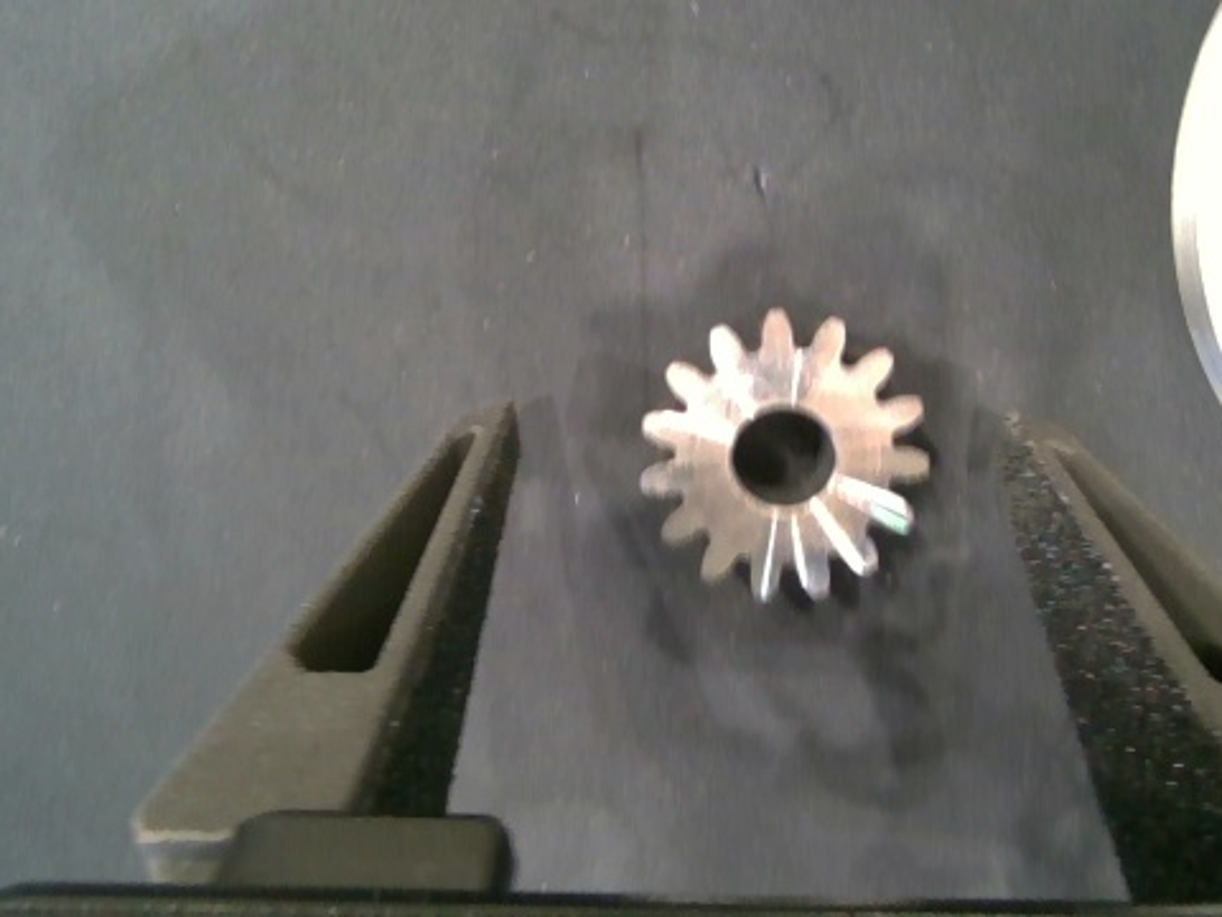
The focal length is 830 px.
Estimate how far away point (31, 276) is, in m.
0.148
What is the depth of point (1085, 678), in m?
0.094
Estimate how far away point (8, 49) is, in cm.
14.3
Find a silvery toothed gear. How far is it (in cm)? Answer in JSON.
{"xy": [785, 467], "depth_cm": 12.7}
